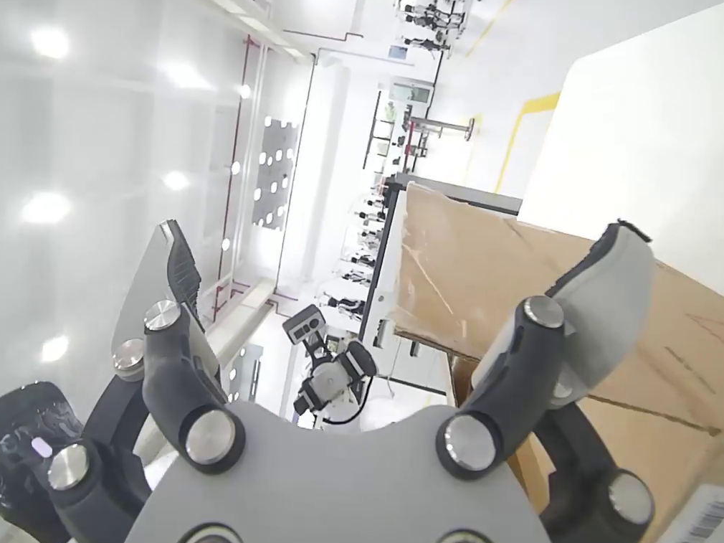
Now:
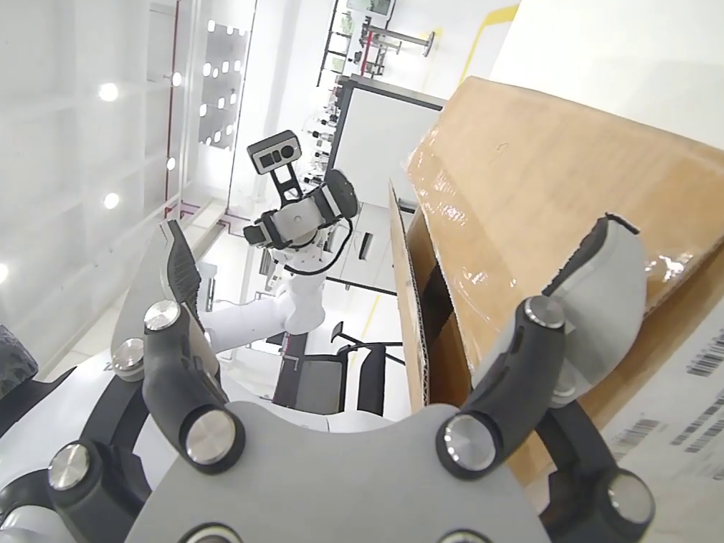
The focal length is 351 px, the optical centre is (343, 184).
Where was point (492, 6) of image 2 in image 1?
[530, 94]
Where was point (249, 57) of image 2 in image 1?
[300, 146]
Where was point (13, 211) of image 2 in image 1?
[79, 294]
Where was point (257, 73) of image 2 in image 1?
[307, 160]
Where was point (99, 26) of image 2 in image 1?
[172, 126]
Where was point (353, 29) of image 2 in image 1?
[396, 116]
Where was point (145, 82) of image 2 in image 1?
[208, 172]
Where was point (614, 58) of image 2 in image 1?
[641, 186]
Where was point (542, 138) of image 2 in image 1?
hidden
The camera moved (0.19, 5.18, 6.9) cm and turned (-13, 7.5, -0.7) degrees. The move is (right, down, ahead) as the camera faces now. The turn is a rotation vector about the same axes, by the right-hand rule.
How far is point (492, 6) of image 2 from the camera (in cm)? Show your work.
Match in image 1: (530, 94)
Lens distortion: too large to triangulate
Depth by eye ≈ 249.9 cm
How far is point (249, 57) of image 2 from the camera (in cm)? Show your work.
Match in image 1: (300, 146)
Lens distortion: small
With the camera's turn undone = (300, 146) rotated by (13, -7.5, 0.7) degrees = (250, 59)
Shift in y = 59 - 57 = 2 px, too small to triangulate
Depth by eye ≈ 546.2 cm
